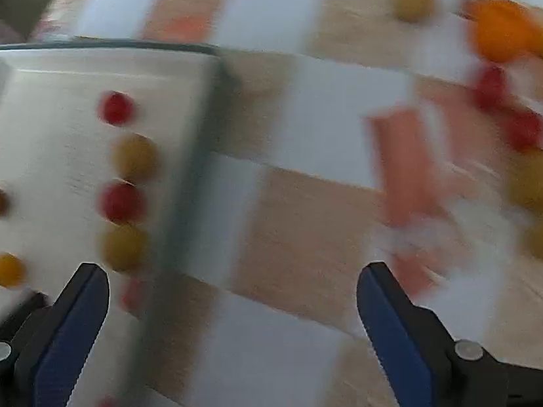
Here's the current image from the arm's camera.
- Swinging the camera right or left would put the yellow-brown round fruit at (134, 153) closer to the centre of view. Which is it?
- Left
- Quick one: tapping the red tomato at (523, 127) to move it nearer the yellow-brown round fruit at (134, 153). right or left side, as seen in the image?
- Right
